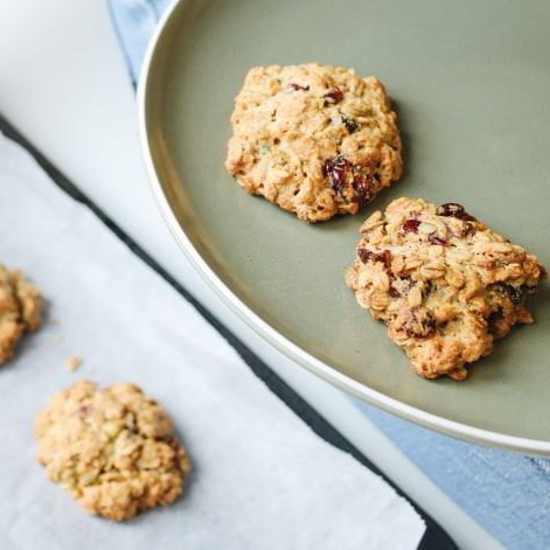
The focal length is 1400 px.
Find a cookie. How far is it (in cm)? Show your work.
Location: (441, 284)
Opposite edges: (360, 230), (512, 326)
Apparent size = sqrt((512 - 360)^2 + (326 - 230)^2) = 180 px
Physical size: about 6.6 cm
Distance = focal length * physical size / apparent size = 1400 * 6.6 / 180 = 51.3 cm
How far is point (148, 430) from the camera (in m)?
0.688
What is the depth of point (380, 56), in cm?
54.8
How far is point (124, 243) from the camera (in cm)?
75.2
